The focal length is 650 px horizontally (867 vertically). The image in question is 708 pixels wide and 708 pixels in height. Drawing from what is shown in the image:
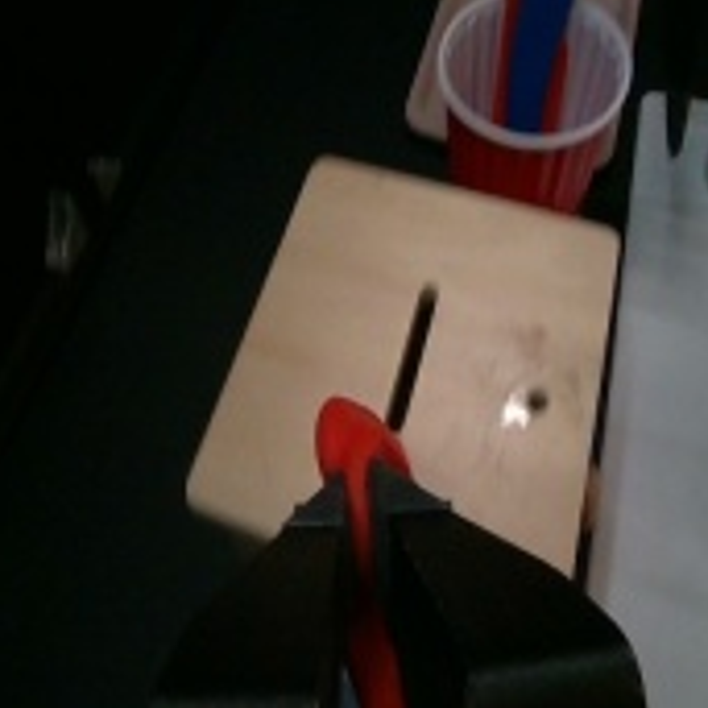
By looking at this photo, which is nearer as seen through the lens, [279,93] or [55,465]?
[55,465]

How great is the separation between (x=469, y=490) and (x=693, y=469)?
172 mm

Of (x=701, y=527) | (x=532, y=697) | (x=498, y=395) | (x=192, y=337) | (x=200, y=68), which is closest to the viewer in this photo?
(x=532, y=697)

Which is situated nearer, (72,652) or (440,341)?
(440,341)

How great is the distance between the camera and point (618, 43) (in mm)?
339

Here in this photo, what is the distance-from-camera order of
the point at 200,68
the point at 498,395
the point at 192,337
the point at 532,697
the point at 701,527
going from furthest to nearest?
the point at 200,68 → the point at 192,337 → the point at 701,527 → the point at 498,395 → the point at 532,697

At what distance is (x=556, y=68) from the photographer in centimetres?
36.2

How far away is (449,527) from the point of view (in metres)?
0.107

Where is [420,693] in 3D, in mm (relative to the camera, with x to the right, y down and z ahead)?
(11, 42, 105)

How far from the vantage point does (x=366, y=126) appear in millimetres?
494

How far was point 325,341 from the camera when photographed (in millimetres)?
279

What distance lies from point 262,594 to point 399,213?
23.2cm

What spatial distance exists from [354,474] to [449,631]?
0.194 feet

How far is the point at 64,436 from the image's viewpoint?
0.402 metres

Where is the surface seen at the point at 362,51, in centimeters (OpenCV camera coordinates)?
(0.7, -18.3, 53.2)

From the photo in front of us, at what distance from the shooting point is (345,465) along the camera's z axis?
0.140 m

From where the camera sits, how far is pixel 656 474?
0.346 meters

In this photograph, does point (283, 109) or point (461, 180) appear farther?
point (283, 109)

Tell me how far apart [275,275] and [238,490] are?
0.081 meters

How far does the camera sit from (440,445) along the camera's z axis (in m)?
0.252

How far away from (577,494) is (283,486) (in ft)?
0.363

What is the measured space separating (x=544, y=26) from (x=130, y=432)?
29.5 cm

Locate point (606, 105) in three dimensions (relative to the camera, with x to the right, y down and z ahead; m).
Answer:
(0.129, -0.095, 0.335)
